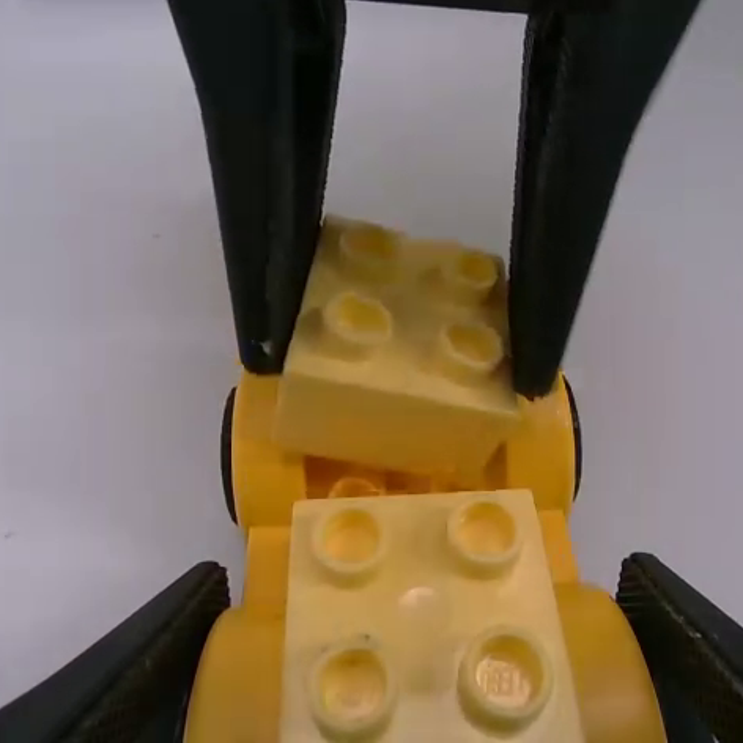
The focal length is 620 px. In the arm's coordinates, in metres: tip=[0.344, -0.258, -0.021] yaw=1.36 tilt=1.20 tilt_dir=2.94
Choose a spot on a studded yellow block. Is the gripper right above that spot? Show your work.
Studded yellow block: at (416, 617)
Where the gripper would land: (424, 594)
Error right in the picture ~ 0.000 m
Error up in the picture ~ -0.012 m
Picture right, in the arm's axes = (cos(yaw), sin(yaw)) = (cos(1.36), sin(1.36)) = (0.209, 0.978)
Picture up, in the arm's axes = (-sin(yaw), cos(yaw)) = (-0.978, 0.209)
Move = error right * picture right + error up * picture up = 0.000 * (0.209, 0.978) + (-0.012) * (-0.978, 0.209) = (0.012, -0.003) m
Target = tip + move = (0.344, -0.258) + (0.012, -0.003) = (0.356, -0.261) m
Length of the move = sqrt(0.012**2 + (-0.003)**2) = 0.012 m
Lined up (within 0.02 m)? 0.012 < 0.02, so yes
